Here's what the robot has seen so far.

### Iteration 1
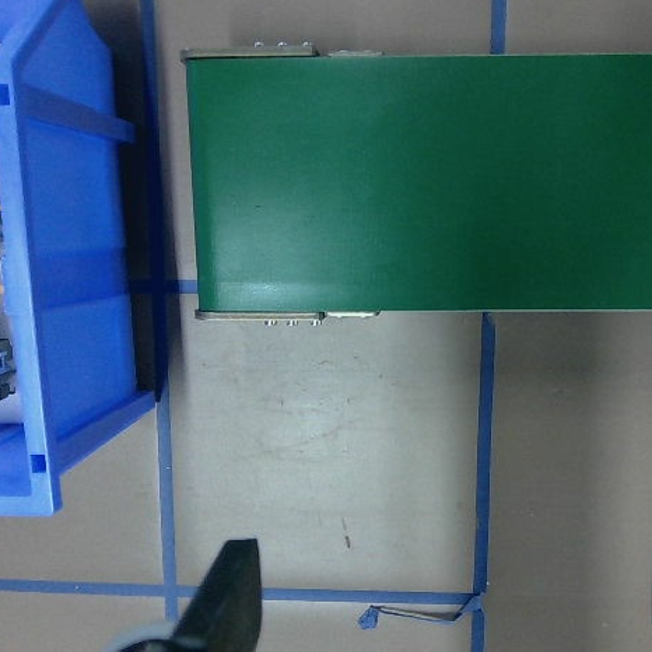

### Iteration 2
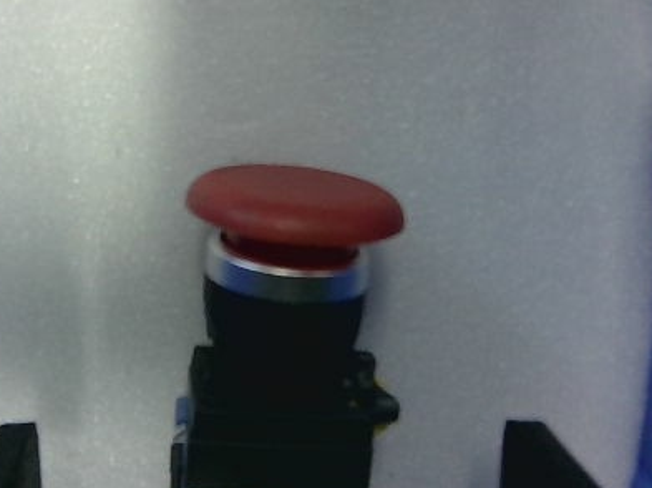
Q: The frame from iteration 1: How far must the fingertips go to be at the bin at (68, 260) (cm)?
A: 32.5
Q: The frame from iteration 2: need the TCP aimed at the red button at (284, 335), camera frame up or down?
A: up
